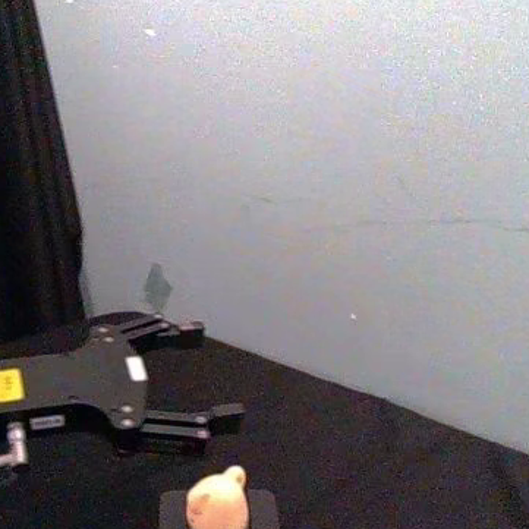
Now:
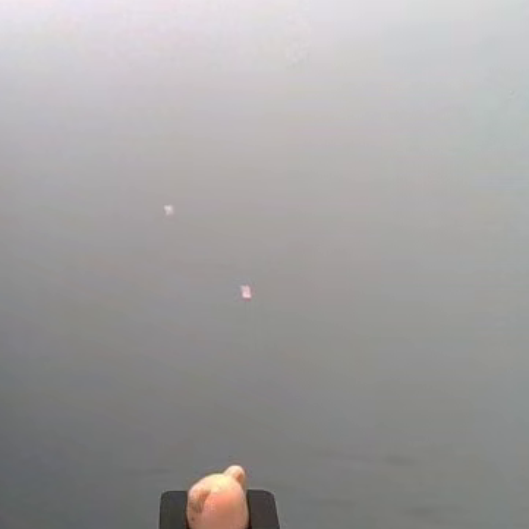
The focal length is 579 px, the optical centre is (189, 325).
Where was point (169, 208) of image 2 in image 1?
out of view
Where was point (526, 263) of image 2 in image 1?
out of view
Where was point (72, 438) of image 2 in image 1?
[263, 192]
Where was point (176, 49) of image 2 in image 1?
out of view
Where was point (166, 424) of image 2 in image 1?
[387, 160]
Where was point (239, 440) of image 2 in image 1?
[492, 170]
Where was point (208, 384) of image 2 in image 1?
[456, 97]
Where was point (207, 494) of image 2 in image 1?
moved
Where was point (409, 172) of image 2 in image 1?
out of view
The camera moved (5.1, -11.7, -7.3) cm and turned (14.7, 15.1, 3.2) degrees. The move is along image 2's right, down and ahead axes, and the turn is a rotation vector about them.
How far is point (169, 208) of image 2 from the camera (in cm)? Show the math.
Same point in image 1: out of view, so can't triangulate
Estimated depth: about 56.4 cm
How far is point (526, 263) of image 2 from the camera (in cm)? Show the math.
Same point in image 1: out of view, so can't triangulate
Estimated depth: about 39.3 cm
